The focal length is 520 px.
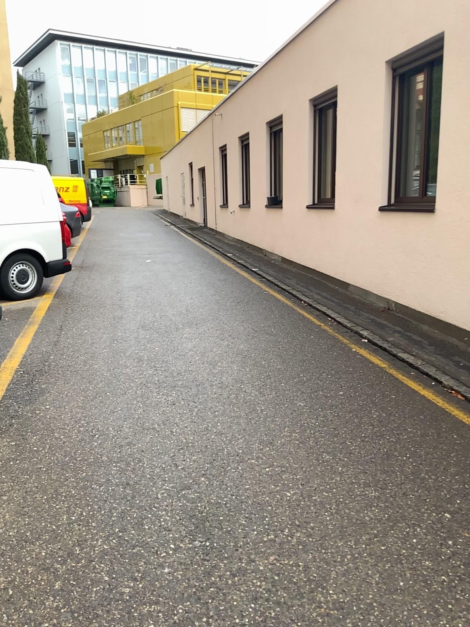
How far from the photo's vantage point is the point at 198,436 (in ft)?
10.8

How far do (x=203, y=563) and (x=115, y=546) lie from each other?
1.33 ft

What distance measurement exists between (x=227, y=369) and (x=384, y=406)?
1.35 meters

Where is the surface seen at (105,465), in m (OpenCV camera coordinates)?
(-0.72, 0.89, 2.92)

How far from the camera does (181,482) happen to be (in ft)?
9.07

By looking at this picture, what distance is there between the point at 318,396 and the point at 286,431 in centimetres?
64

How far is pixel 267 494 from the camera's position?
266 cm

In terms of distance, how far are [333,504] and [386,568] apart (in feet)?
1.50

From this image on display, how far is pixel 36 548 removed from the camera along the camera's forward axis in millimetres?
2252

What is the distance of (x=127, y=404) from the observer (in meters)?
3.75

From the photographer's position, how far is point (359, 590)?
6.71 feet

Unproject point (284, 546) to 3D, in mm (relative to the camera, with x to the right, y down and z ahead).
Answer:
(219, 1050, 2279)

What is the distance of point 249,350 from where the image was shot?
195 inches

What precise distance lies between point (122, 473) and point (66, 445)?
0.49 metres

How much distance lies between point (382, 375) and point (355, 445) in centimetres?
135

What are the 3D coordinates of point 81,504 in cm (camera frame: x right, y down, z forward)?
(-75, 97, 256)

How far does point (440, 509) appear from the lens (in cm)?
256

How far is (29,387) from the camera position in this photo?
402 centimetres
